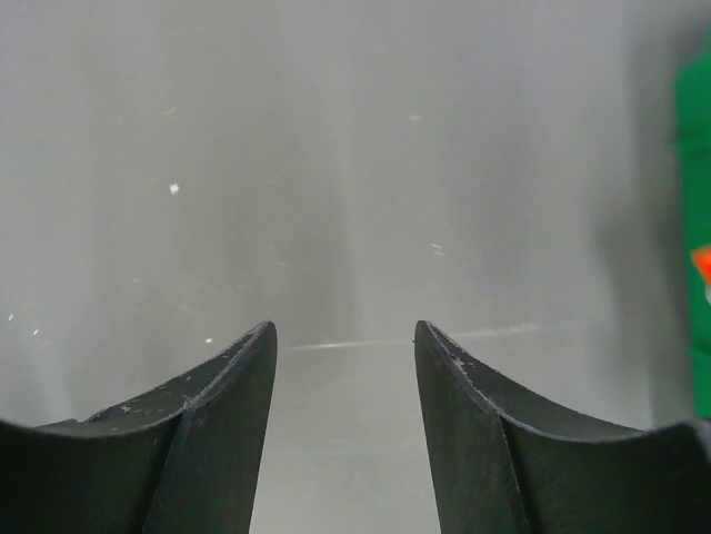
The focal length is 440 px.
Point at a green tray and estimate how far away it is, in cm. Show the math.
Pixel: (694, 223)
Edges: (693, 61), (693, 402)
Size in pixels = 402 - 61 = 341 px
True size: about 21.3 cm
Depth = focal length * true size / size in pixels = 440 * 21.3 / 341 = 27.5 cm
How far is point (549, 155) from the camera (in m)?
0.28
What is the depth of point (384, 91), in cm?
28.4
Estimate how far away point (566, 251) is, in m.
0.28
